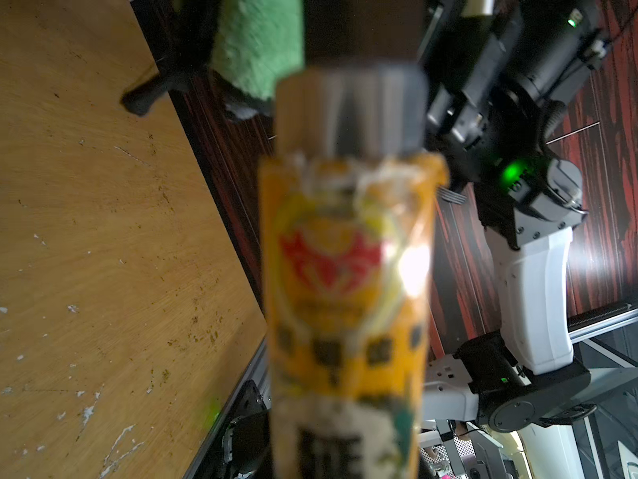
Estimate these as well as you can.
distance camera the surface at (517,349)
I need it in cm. The surface at (517,349) sits about 30.7 cm away.
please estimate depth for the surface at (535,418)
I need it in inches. Somewhere near 13.0 in.
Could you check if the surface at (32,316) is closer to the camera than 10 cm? No
